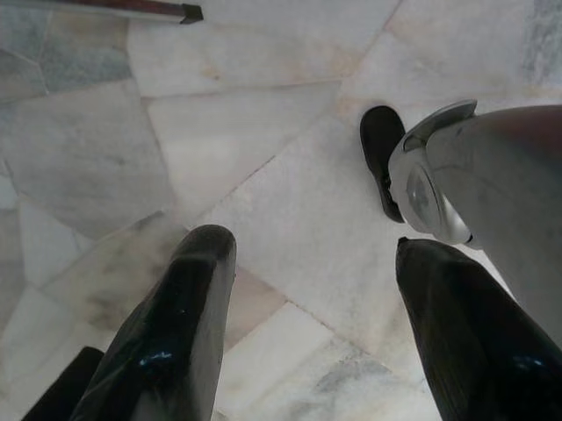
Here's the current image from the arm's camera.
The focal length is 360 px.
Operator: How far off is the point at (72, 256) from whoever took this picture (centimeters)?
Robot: 75.0 centimeters.
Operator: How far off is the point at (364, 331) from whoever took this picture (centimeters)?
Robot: 66.8 centimeters.
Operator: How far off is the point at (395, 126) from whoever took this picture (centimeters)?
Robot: 58.1 centimeters.
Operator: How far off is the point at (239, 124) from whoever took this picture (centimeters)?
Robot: 62.7 centimeters.
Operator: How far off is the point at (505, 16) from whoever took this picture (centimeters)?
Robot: 54.9 centimeters.
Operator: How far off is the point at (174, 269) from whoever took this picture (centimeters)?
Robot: 7.4 centimeters.
